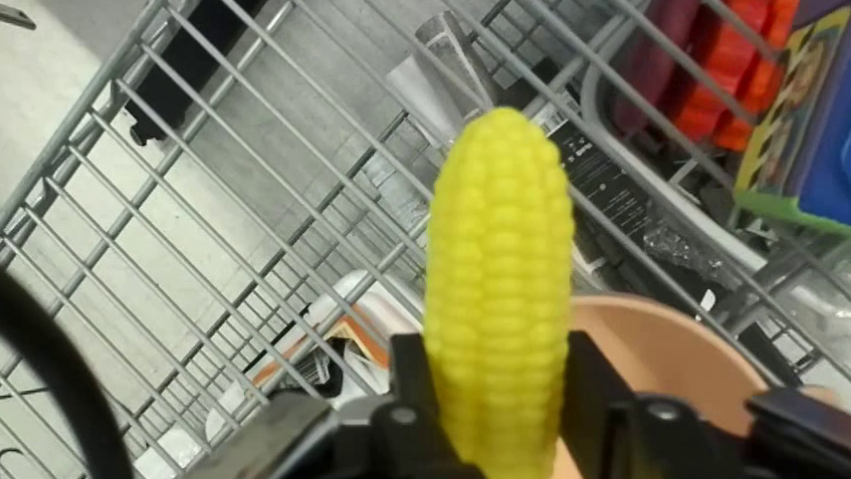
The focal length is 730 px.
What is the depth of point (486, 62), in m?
0.890
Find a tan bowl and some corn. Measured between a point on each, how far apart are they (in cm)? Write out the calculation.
Tan bowl: at (673, 359), depth ≈ 25.3 cm
Corn: at (501, 229), depth ≈ 14.8 cm
Gap in the image plane ≈ 8.5 cm
Depth gap = 25.3 - 14.8 = 10.5 cm
Total distance = √(gap in the image plane² + depth gap²) = √(8.5² + 10.5²) = 13.5 cm
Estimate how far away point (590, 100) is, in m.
0.694
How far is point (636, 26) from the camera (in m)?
0.669
